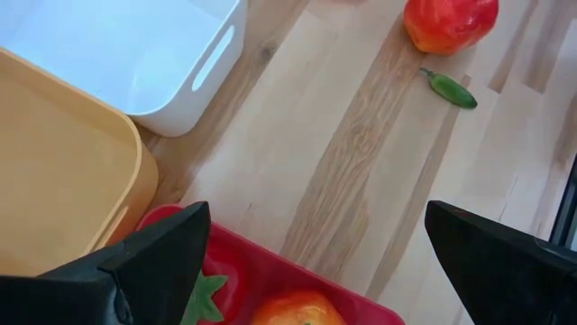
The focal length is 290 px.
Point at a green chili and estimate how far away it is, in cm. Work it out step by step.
Position in the image: (451, 89)
Edges: (427, 76), (476, 106)
Apparent size = √((476 - 427)² + (106 - 76)²) = 57 px
True size ≈ 5.9 cm
Depth = focal length · true size / apparent size = 290 · 5.9 / 57 = 30.0 cm
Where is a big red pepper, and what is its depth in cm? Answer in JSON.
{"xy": [450, 23], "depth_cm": 25.1}
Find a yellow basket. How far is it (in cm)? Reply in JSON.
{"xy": [63, 171], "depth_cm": 23.8}
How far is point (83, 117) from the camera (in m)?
0.243
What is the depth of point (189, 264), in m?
0.090
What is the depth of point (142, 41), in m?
0.268
